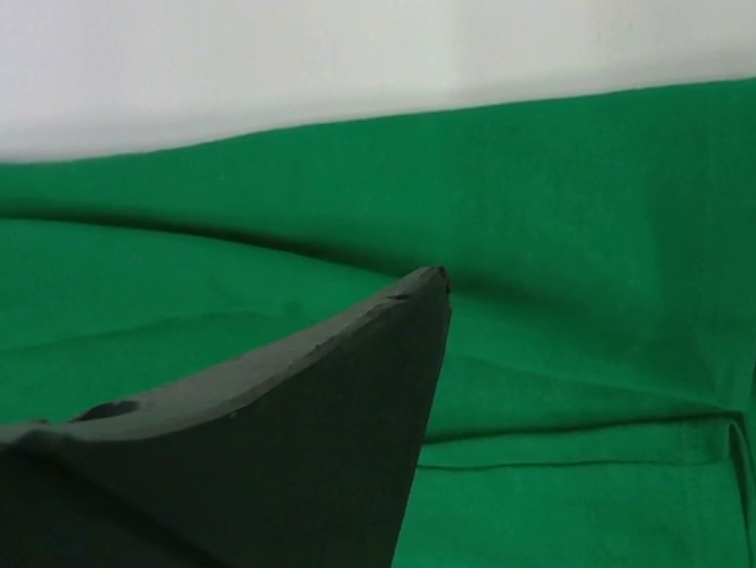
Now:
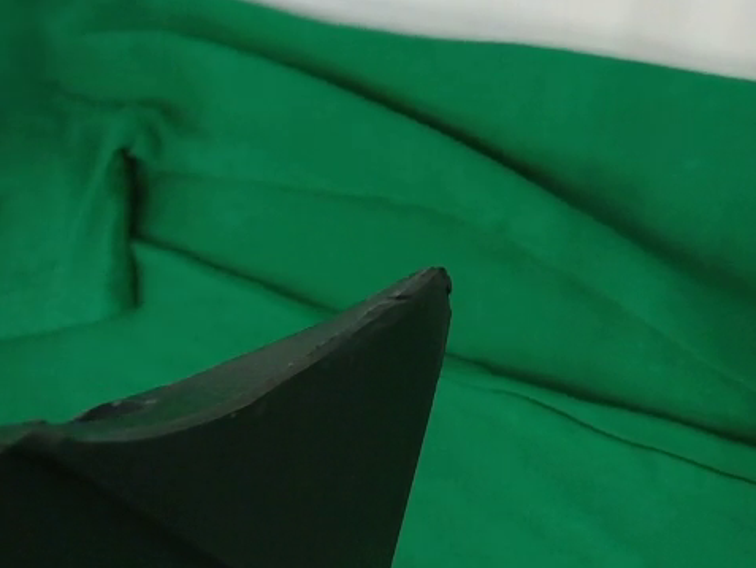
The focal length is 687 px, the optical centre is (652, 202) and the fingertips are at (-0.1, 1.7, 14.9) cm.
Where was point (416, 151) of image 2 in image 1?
[186, 263]
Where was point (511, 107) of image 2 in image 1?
[273, 192]
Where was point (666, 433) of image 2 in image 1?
[506, 448]
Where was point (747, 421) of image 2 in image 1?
[575, 410]
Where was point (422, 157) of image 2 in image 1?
[194, 267]
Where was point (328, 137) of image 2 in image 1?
[89, 277]
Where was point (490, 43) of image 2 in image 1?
[238, 137]
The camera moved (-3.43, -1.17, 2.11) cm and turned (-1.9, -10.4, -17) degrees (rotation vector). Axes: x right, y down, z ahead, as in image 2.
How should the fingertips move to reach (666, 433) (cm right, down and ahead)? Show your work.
Match in image 1: (506, 448)
Lens distortion: small
With the camera's turn undone = (506, 448) rotated by (1.9, 10.4, 17) degrees = (573, 383)
Shift in x = 573 − 666 = -93 px
Pixels from centre = 573 − 652 = -79 px
Depth = (focal length × move right − pixels from centre × move ahead) ÷ shift = (687 × (-3.43) − (-79) × 2.11) ÷ (-93) = (-2356.41 − (-166.69)) ÷ (-93) = -2189.72 ÷ (-93) = 23.5 cm
Right of the camera = (x − centre x) × depth ÷ focal length = (666 − 652) × 23.5 ÷ 687 = 0.5 cm
Down from the camera = (y − centre y) × depth ÷ focal length = (433 − 202) × 23.5 ÷ 687 = 7.9 cm
From the fingertips = (right, down, depth) − fingertips = (0.5, 7.9, 23.5) − (-0.1, 1.7, 14.9) = (0.6, 6.2, 8.6) cm
Would the fingertips close on that exact spot? no
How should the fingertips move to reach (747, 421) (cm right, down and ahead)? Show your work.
Match in image 1: (575, 410)
Lens distortion: small
With the camera's turn undone = (575, 410) rotated by (1.9, 10.4, 17) degrees = (645, 371)
Shift in x = 645 − 747 = -102 px
Pixels from centre = 645 − 652 = -7 px
Depth = (focal length × move right − pixels from centre × move ahead) ÷ shift = (687 × (-3.43) − (-7) × 2.11) ÷ (-102) = (-2356.41 − (-14.77)) ÷ (-102) = -2341.64 ÷ (-102) = 23.0 cm
Right of the camera = (x − centre x) × depth ÷ focal length = (747 − 652) × 23.0 ÷ 687 = 3.2 cm
Down from the camera = (y − centre y) × depth ÷ focal length = (421 − 202) × 23.0 ÷ 687 = 7.3 cm
From the fingertips = (right, down, depth) − fingertips = (3.2, 7.3, 23.0) − (-0.1, 1.7, 14.9) = (3.3, 5.6, 8.1) cm
Would the fingertips close on that exact spot? no
